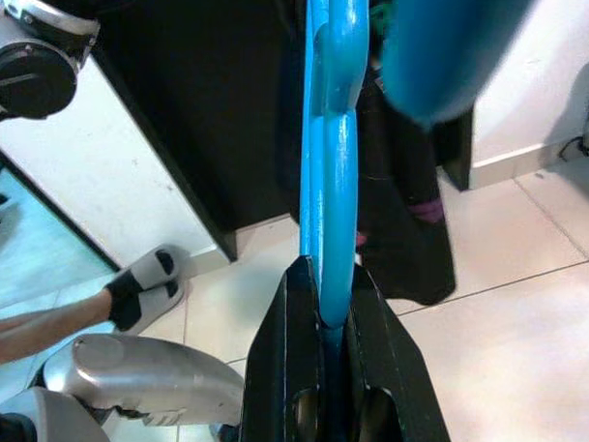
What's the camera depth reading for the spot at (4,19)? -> about 29.1 cm
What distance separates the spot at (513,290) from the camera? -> about 95.2 cm
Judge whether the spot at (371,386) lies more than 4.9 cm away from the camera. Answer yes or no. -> yes
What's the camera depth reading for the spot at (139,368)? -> about 43.4 cm
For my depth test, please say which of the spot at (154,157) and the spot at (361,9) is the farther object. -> the spot at (154,157)
